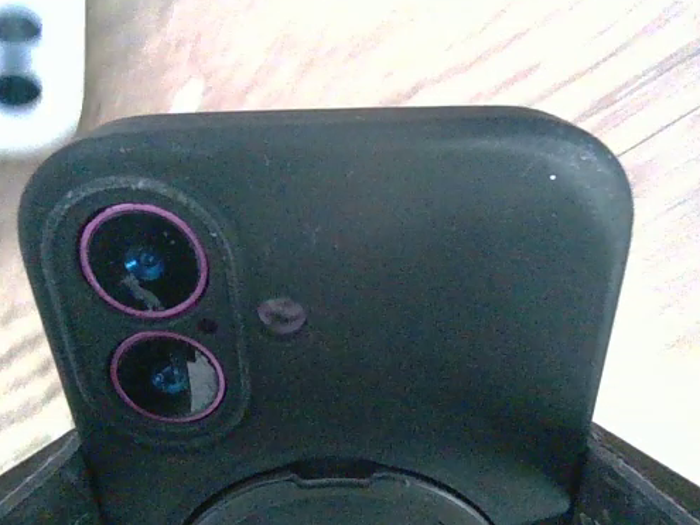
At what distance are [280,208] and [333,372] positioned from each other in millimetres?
24

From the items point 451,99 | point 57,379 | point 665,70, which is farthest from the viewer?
point 665,70

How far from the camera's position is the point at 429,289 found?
6.9 cm

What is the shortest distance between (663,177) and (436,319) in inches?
7.87

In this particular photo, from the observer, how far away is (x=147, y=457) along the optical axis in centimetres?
7.9

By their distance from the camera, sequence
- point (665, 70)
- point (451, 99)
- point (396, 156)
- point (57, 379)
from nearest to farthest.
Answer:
point (396, 156), point (57, 379), point (451, 99), point (665, 70)

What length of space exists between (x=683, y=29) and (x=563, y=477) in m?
0.214

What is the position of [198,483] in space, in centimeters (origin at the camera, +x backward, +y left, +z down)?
(-8.1, 2.2, 3.2)

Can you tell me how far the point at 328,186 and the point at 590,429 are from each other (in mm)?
53

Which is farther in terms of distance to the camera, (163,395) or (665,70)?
(665,70)

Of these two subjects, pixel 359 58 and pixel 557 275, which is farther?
pixel 359 58

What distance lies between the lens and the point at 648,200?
0.745 feet

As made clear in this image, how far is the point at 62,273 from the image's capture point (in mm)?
67

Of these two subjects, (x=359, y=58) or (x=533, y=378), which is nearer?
(x=533, y=378)

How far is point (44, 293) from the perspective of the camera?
2.69 inches

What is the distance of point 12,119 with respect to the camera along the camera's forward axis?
15.6 cm

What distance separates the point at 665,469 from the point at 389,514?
1.50 inches

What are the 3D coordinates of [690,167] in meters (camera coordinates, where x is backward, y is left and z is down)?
(-0.231, -0.140, -0.039)

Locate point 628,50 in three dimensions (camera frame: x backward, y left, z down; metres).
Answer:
(-0.218, -0.109, -0.083)

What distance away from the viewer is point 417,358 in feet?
0.241

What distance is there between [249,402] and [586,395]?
4.6cm

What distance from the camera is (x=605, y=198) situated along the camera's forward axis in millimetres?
66

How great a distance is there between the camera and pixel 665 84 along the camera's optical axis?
0.734ft
